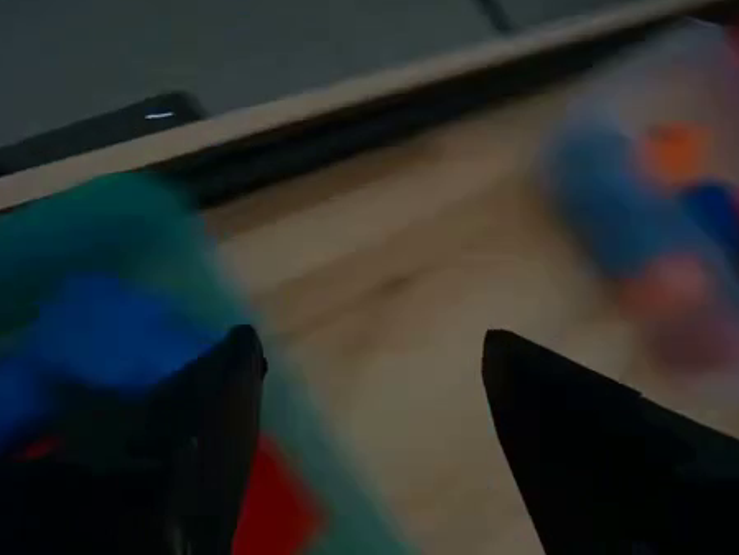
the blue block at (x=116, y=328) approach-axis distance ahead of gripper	55 mm
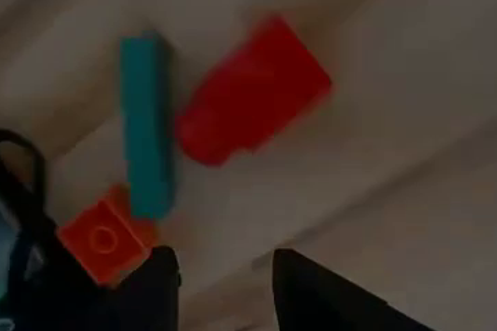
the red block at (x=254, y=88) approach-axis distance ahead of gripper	63 mm
